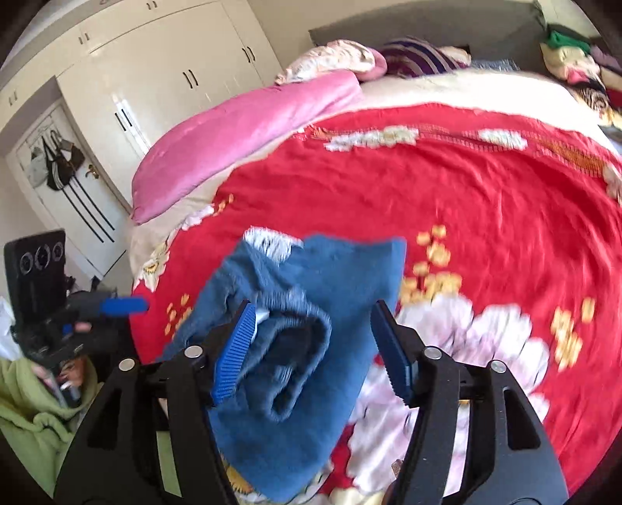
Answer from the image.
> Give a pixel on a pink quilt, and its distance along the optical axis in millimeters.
x=240, y=132, 736 millimeters
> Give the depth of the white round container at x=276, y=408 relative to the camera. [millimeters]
White round container not visible.
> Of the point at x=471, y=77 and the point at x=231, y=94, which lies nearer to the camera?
The point at x=471, y=77.
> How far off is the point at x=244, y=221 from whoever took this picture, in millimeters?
About 388 millimeters.
